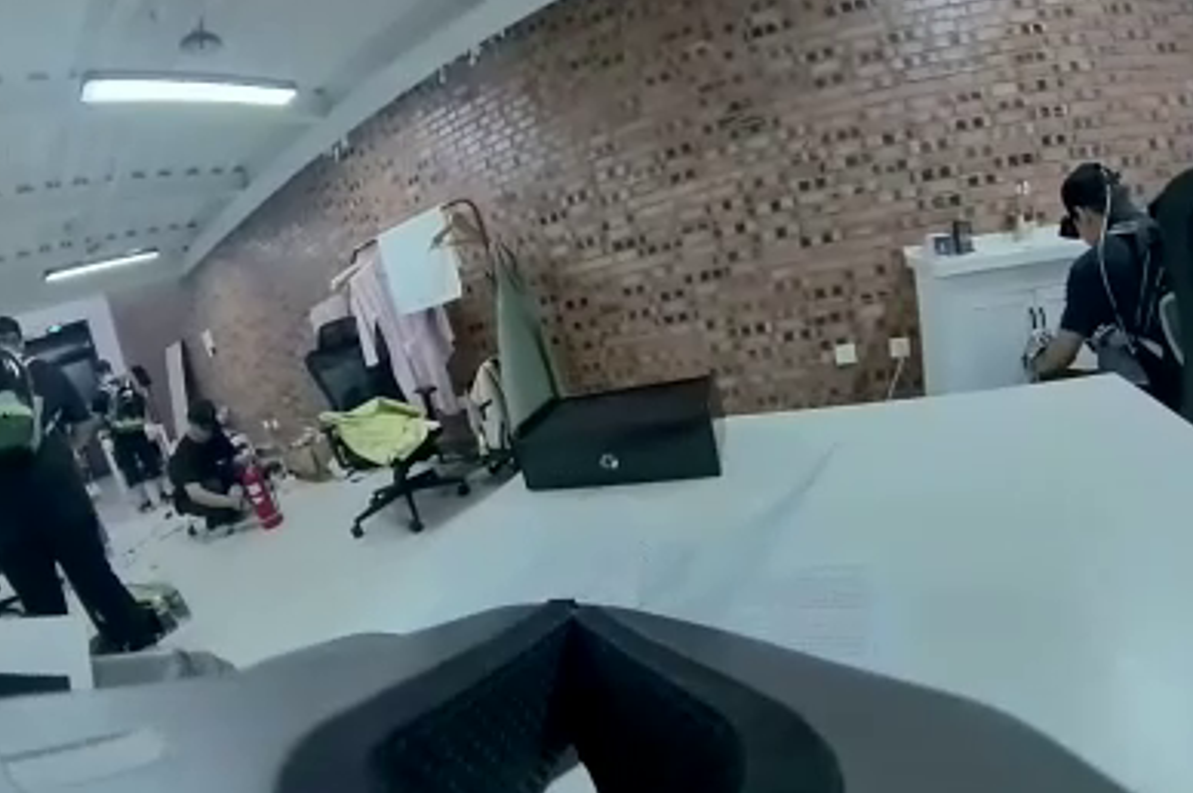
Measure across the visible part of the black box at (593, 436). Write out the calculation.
Actual size ≈ 23.4 cm
Endpoints: (514, 443), (713, 426)
Size in the image = sqrt((713 - 514)^2 + (443 - 426)^2) = 200 px
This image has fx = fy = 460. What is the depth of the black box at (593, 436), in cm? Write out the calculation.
Distance from the camera = focal length * actual size / size in the image = 460 * 23.4 / 200 = 53.8 cm
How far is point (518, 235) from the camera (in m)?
2.54
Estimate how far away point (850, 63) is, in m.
1.57
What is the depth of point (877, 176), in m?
1.67
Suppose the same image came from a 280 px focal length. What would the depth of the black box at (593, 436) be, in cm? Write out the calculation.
Distance from the camera = focal length * actual size / size in the image = 280 * 23.4 / 200 = 32.8 cm
